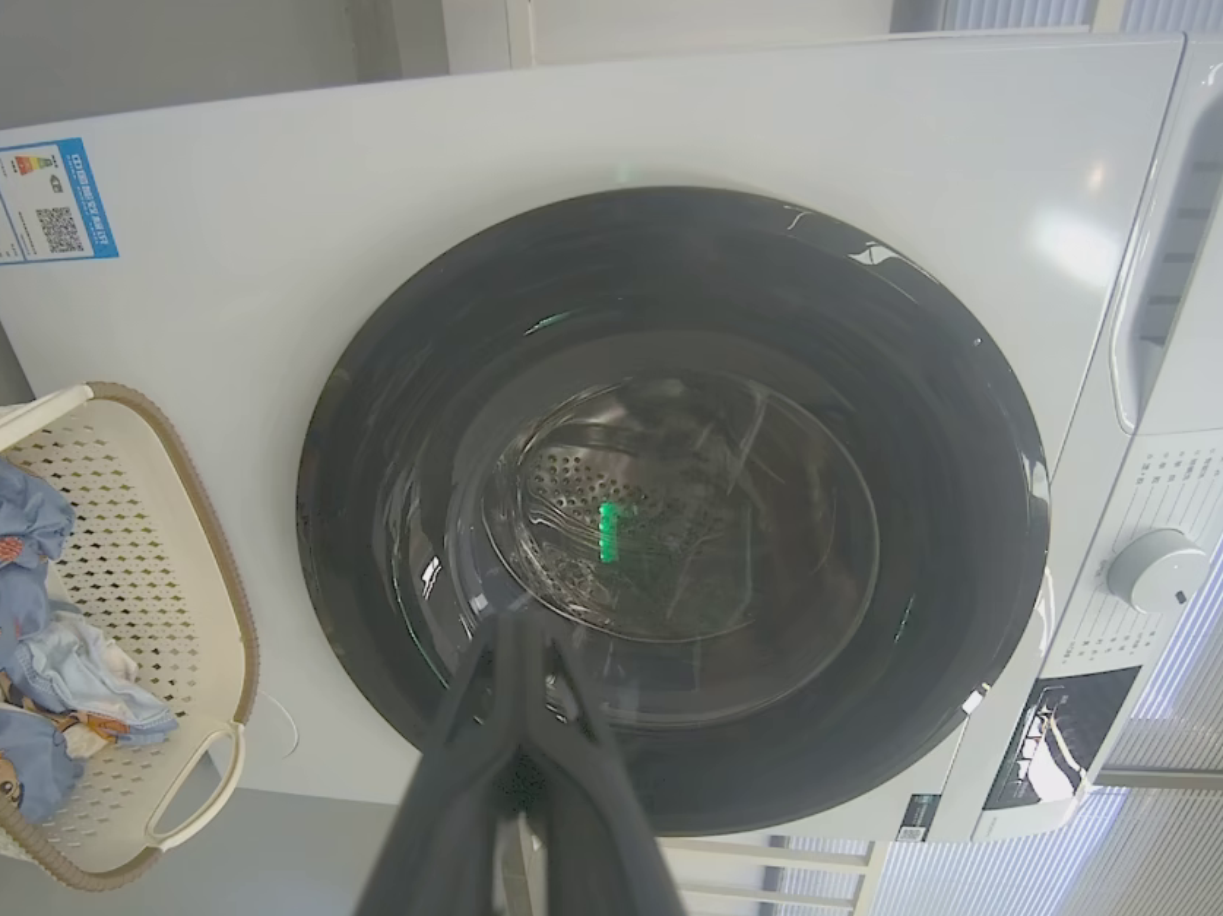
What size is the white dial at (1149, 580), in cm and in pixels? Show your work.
Physical span ≈ 5.2 cm
Edge pixels: (1130, 605), (1186, 536)
Apparent span = √((1186 - 1130)² + (605 - 536)²) = 89 px
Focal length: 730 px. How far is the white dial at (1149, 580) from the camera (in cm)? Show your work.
Depth = focal length × physical span / apparent span = 730 × 5.2 / 89 = 42.7 cm
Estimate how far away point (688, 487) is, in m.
0.517
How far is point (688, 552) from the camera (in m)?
0.544
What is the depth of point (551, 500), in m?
0.541
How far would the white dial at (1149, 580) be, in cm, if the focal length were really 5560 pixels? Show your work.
Depth = focal length × physical span / apparent span = 5560 × 5.2 / 89 = 324.9 cm
